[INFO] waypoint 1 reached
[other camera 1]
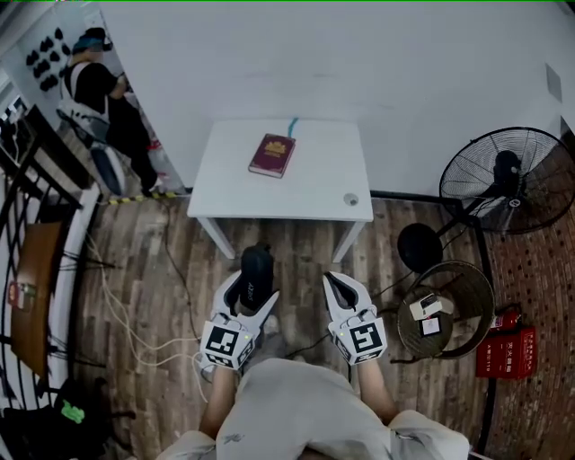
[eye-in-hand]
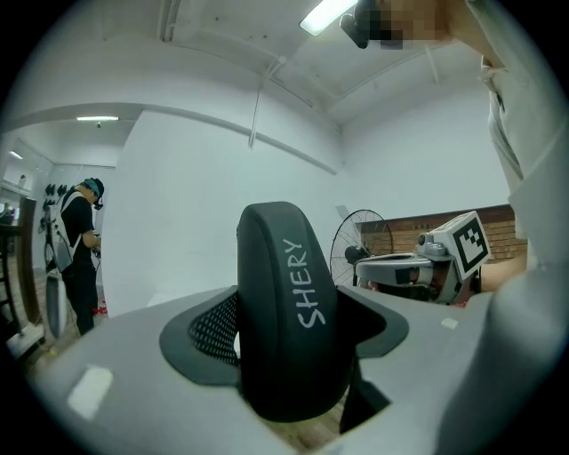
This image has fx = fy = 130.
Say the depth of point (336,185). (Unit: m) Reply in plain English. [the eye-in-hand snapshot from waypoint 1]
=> Approximately 1.74 m.
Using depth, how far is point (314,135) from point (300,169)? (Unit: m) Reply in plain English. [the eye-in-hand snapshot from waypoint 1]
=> roughly 0.57 m
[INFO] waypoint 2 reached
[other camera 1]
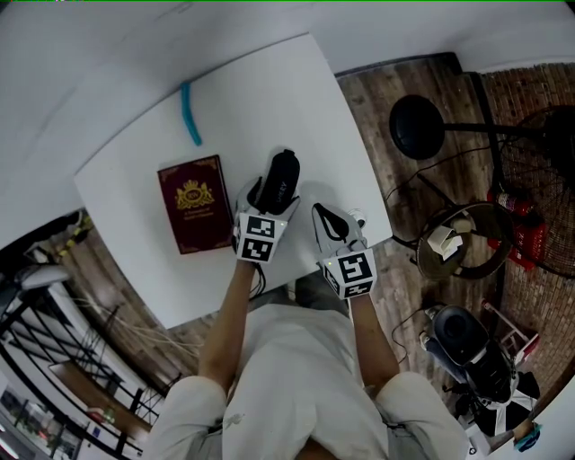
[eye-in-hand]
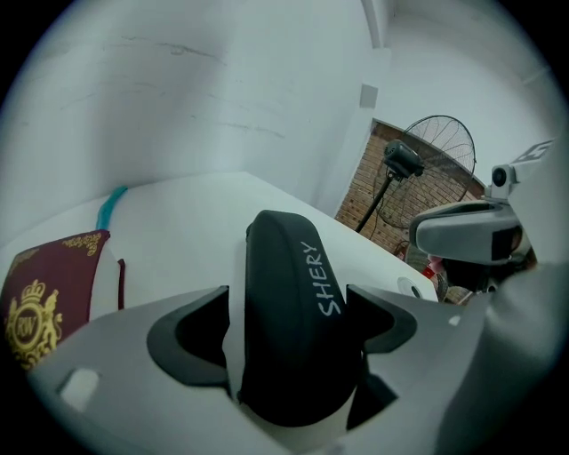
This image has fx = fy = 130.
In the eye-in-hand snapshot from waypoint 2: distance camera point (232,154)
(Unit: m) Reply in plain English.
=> Roughly 0.34 m.
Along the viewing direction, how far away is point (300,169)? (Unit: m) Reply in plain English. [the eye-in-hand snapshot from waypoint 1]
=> Maybe 1.38 m.
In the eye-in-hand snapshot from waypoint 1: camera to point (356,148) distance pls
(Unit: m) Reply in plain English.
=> Depth: 1.63 m.
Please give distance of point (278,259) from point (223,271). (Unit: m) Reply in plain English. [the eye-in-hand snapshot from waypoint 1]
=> Roughly 0.94 m in a straight line.
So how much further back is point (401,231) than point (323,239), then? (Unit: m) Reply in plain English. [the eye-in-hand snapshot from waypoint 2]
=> Roughly 1.03 m farther from the camera.
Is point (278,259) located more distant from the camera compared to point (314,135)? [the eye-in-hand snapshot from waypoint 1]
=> no
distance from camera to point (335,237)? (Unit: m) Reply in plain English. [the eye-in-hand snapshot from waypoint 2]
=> About 0.24 m from the camera.
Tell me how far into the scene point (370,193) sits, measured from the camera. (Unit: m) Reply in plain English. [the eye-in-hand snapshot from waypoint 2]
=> About 1.33 m.
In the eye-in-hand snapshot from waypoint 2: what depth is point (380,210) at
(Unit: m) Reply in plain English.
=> Somewhere near 1.31 m.
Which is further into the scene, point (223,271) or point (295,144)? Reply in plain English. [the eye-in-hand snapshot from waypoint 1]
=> I'd go with point (295,144).
